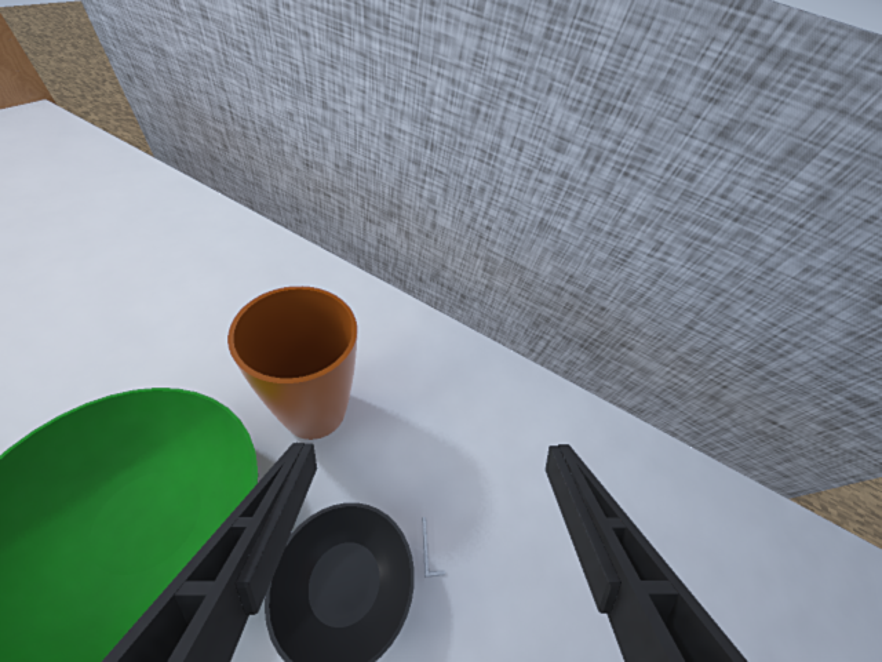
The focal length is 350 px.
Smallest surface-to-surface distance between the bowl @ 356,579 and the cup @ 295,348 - 7.1 centimetres
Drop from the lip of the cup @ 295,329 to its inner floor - 14.4 centimetres
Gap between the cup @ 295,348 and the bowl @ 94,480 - 2.3 centimetres
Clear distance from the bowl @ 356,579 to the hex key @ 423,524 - 2.7 centimetres
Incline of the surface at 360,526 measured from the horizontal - 53°
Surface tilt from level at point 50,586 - 32°
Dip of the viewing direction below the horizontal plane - 52°
